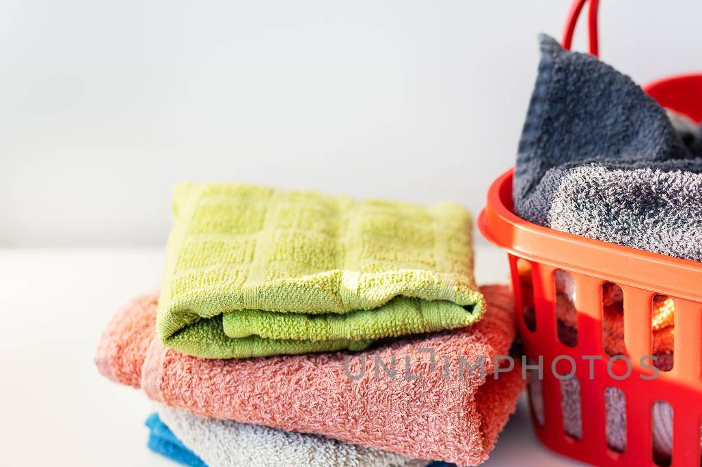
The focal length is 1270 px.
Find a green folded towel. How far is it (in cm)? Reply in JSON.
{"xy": [311, 272], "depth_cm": 70.3}
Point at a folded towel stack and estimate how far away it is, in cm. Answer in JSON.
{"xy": [320, 351], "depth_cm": 68.9}
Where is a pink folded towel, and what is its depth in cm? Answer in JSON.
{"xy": [340, 384], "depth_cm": 66.5}
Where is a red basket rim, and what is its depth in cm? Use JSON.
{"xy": [661, 267], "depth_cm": 64.1}
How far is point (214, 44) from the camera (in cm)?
89.7
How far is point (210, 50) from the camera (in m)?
0.899
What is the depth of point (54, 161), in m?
0.955
